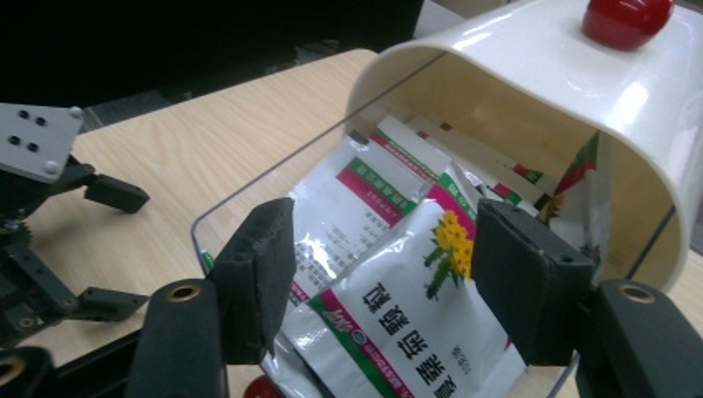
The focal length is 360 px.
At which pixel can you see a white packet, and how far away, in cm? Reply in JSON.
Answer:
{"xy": [398, 324], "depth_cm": 10.2}

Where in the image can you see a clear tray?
(249, 199)

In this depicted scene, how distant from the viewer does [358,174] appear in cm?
15.9

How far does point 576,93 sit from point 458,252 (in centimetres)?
5.8

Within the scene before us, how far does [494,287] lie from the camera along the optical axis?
8.7 centimetres

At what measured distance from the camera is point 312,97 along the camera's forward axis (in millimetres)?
443

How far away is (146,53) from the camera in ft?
2.161

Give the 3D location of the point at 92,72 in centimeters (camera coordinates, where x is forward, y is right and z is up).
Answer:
(62.1, -45.0, 22.0)

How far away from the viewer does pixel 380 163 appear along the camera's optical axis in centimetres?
16.0

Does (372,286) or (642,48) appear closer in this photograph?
(372,286)

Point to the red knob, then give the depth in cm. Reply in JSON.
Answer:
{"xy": [625, 19], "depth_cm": 12.3}

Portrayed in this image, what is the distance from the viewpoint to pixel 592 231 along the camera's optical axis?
0.123 meters

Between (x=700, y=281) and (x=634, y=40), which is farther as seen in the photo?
(x=700, y=281)

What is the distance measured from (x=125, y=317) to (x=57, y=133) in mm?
125

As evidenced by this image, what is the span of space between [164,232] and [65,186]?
74 mm

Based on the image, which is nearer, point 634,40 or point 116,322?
point 634,40

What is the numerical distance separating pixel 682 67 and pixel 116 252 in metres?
0.345

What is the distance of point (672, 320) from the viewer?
0.057 metres

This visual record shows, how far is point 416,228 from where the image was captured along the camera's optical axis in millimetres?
108

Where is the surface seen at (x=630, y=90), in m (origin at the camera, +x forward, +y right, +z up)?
(0.112, 0.087, 0.034)
